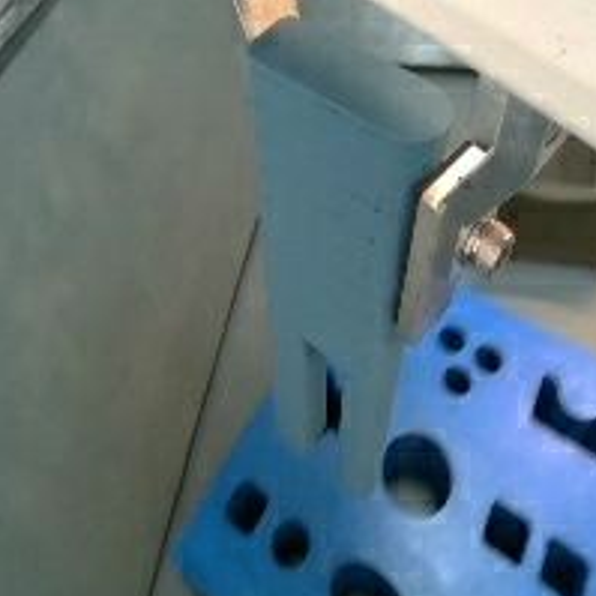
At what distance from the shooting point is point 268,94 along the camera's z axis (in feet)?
0.401

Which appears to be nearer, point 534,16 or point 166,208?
point 534,16

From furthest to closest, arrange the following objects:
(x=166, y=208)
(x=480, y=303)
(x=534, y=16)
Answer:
(x=166, y=208), (x=480, y=303), (x=534, y=16)

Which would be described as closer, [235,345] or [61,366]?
[61,366]

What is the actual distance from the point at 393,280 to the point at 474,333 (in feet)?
0.722

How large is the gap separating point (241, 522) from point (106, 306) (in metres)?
0.150

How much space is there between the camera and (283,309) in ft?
0.561

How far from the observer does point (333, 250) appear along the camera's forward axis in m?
0.136

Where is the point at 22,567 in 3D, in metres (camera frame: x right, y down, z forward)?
(-0.156, 0.115, 0.263)

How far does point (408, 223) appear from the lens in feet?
0.385

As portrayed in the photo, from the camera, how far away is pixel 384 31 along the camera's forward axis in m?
0.589

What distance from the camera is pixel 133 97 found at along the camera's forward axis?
0.407 meters

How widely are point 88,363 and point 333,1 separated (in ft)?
1.624

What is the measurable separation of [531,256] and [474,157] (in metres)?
0.356

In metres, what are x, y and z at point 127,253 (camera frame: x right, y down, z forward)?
(-0.129, -0.025, 0.363)

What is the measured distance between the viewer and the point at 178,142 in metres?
0.427

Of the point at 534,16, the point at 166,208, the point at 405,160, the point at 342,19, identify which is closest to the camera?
the point at 534,16

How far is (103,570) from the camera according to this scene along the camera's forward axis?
0.291 metres

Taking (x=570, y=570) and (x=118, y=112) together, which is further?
(x=118, y=112)

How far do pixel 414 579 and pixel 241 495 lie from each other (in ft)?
0.368

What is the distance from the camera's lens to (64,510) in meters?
0.286

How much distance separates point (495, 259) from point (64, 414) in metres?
0.284

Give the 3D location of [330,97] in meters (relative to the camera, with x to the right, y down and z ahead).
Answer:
(0.008, -0.035, 0.112)
